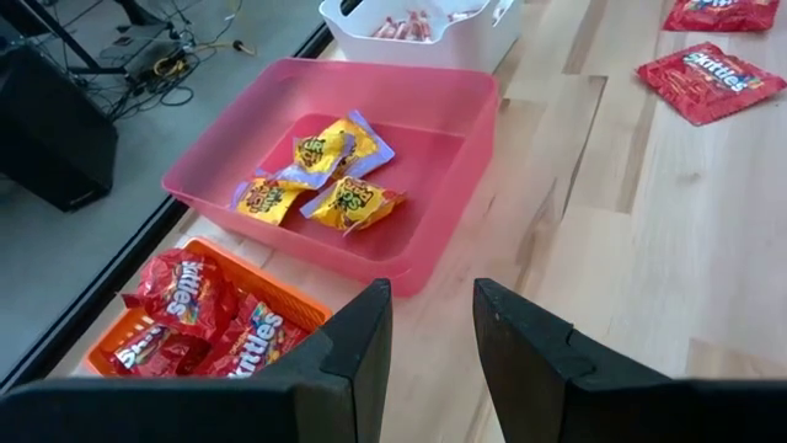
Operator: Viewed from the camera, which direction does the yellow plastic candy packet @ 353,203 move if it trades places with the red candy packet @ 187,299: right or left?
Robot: left
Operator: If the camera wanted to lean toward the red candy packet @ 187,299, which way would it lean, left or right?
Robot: left
